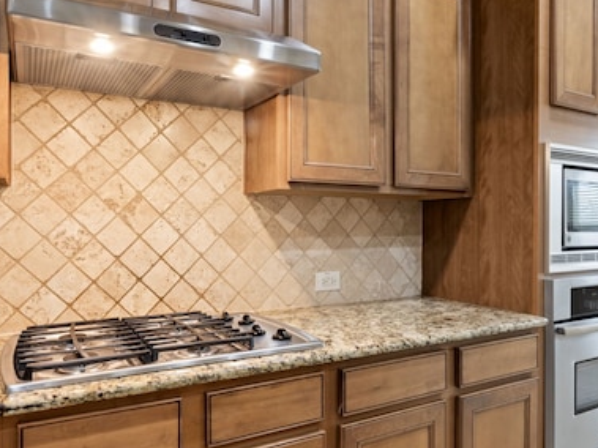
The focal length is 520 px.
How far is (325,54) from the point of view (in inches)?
77.9

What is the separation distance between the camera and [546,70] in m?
2.14

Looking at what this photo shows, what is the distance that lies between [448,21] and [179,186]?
1.38 m

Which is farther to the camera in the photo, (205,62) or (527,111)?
(527,111)

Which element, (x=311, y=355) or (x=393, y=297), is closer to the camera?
(x=311, y=355)

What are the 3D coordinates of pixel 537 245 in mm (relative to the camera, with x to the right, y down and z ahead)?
(974, 88, 2102)

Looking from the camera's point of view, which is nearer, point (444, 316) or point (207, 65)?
point (207, 65)

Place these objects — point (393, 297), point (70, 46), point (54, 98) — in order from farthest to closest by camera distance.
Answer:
point (393, 297) → point (54, 98) → point (70, 46)

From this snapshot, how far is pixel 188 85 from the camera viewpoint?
6.01 feet

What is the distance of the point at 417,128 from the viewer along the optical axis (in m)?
2.20

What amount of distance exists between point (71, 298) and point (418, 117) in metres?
1.54

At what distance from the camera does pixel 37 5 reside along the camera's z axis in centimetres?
126

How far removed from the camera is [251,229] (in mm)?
2209

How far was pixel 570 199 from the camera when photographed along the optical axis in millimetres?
2186

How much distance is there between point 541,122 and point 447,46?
53cm

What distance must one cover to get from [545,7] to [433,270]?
1.28 m

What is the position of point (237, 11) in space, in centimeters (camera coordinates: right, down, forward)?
(-21, -72, 176)

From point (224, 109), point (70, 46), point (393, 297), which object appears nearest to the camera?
point (70, 46)

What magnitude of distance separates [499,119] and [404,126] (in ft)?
1.50

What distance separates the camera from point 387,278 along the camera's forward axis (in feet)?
8.45

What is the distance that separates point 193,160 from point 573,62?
168 cm

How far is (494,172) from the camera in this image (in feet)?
7.47

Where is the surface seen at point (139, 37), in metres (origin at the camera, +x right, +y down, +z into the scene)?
(-0.42, -0.50, 1.38)
